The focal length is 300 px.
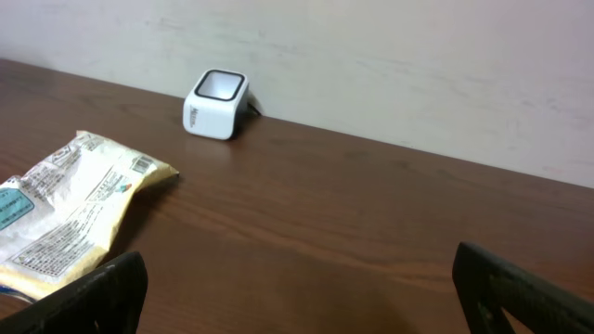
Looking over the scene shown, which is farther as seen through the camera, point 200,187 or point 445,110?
point 445,110

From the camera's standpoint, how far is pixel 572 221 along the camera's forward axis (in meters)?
0.46

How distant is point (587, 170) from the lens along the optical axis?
55.7cm

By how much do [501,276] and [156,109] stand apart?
624 mm

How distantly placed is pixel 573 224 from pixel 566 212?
0.099 ft

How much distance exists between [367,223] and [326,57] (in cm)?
32.6

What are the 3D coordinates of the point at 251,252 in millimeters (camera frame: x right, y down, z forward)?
(-46, 92, 318)

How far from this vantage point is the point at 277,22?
1.800ft

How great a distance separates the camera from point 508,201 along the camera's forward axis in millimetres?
486

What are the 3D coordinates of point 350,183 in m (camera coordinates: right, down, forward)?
(0.086, 0.027, 0.463)

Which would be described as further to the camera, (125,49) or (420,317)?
(125,49)

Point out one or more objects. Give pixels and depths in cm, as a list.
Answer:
- white-and-teal printed packet (64,213): 28.2 cm

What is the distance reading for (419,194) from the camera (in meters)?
0.47

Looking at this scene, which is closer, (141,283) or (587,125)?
(141,283)

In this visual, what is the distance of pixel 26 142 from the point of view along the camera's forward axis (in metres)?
0.43

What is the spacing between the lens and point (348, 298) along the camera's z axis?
11.32 inches

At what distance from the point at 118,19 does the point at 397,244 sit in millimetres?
669

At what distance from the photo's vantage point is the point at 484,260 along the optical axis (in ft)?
0.26
